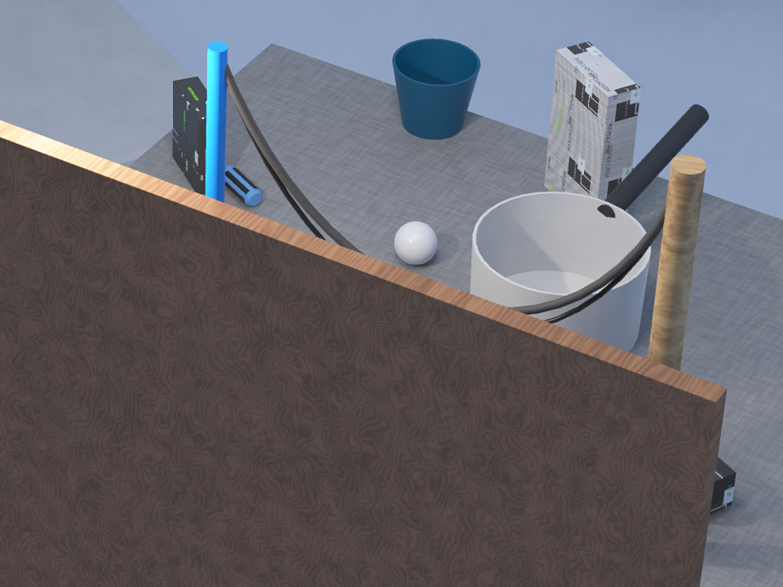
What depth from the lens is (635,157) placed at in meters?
4.952

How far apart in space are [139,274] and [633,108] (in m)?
0.716

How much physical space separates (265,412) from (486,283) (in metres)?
0.451

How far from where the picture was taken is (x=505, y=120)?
5018mm

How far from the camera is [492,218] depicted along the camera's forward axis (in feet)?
10.342

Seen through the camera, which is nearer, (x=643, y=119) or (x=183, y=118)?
(x=183, y=118)

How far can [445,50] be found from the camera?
11.250 ft

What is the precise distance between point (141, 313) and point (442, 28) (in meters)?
2.578

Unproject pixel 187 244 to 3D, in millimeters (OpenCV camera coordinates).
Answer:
(-165, -39, 2634)

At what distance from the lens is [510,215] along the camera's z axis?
3.172 metres

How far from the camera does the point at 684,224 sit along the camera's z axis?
105.25 inches

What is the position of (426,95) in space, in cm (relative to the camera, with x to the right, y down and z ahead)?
(3.7, -20.4, 336.5)

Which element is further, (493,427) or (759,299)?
(759,299)

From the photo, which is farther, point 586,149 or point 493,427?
point 586,149

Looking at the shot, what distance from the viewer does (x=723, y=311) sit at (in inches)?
125.69

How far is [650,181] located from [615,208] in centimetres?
6.1

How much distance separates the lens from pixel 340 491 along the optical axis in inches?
105.95

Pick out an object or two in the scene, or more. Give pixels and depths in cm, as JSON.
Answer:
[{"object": "screwdriver", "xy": [242, 187], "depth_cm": 328.9}]
